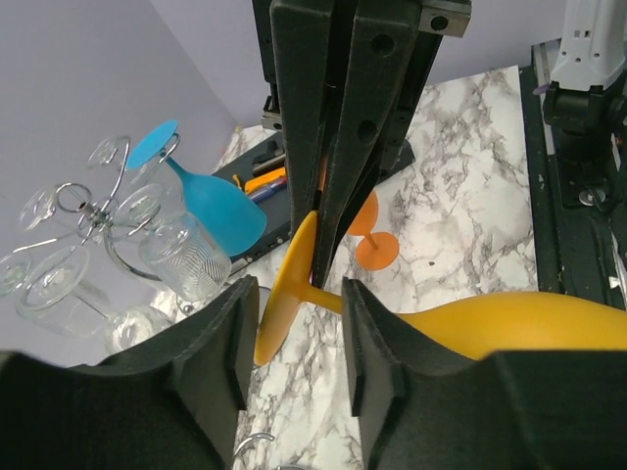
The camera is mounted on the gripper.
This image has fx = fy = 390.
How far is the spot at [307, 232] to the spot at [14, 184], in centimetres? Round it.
66 centimeters.

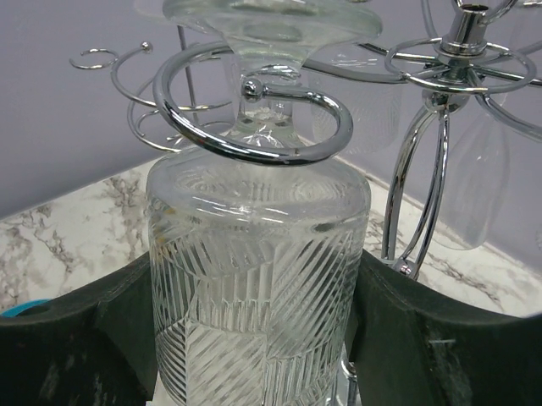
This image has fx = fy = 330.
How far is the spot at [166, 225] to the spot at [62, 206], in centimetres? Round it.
58 centimeters.

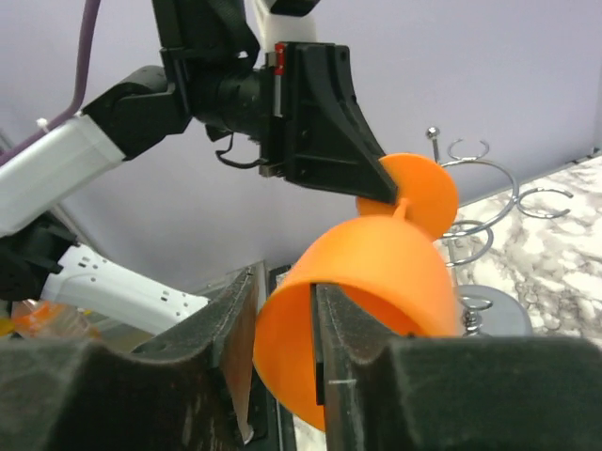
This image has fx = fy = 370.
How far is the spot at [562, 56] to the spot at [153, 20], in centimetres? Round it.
71 centimeters.

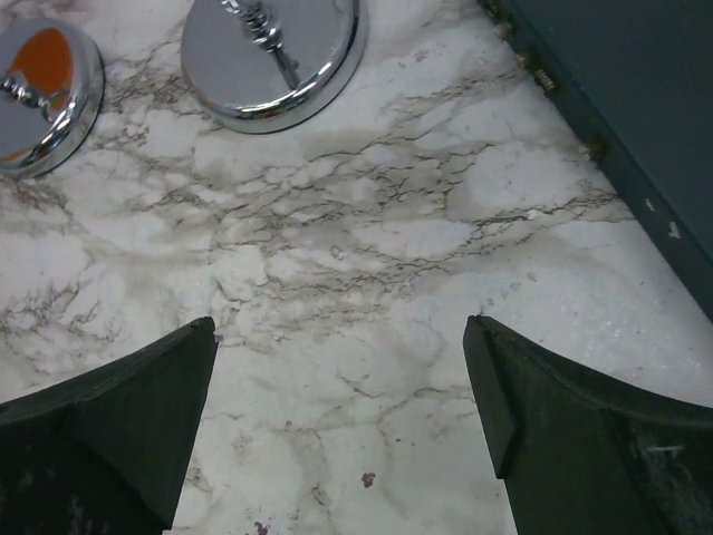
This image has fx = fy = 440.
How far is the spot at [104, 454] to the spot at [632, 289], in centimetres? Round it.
26 centimeters.

